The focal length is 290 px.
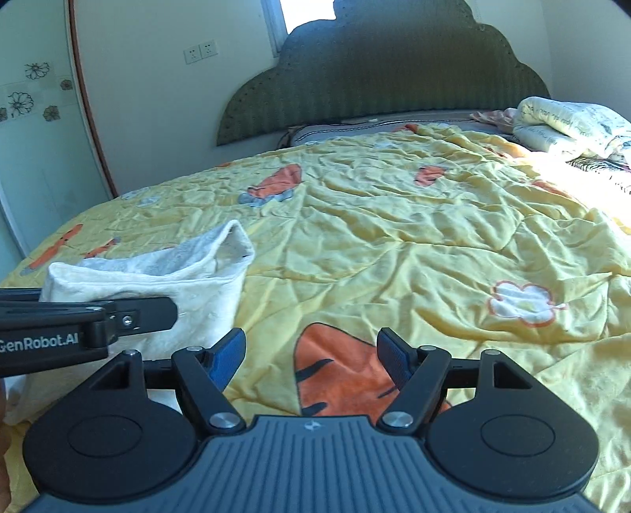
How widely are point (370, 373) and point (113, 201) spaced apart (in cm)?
90.8

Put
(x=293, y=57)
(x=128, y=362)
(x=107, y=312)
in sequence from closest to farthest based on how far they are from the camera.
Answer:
(x=128, y=362) < (x=107, y=312) < (x=293, y=57)

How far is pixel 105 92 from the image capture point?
1.151 metres

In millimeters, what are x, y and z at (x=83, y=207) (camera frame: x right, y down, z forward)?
(-1200, -299, 1189)

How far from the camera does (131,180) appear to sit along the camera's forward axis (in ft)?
4.820

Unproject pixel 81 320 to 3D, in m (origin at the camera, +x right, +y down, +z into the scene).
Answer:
(-0.083, 0.020, 0.081)

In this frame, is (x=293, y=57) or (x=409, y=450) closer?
(x=409, y=450)

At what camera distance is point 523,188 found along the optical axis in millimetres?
300

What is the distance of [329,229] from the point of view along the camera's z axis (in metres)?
0.322

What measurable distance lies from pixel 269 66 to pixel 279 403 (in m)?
1.520

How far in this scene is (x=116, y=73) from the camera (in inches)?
43.57

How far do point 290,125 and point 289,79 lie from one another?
9.55 inches

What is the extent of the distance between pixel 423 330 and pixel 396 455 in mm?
148

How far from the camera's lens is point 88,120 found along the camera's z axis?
118.1 centimetres

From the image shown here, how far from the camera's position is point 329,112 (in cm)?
134.1

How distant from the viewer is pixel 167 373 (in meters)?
0.082

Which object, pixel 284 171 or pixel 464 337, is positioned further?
pixel 284 171

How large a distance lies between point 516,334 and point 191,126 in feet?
5.314

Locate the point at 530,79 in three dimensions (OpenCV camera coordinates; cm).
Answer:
(136.6, -116.4, 118.9)

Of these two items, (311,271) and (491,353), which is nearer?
(491,353)

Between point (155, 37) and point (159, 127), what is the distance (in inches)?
21.05

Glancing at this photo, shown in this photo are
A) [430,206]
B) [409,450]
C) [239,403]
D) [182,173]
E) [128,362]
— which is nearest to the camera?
[409,450]

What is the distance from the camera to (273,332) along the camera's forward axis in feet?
0.680
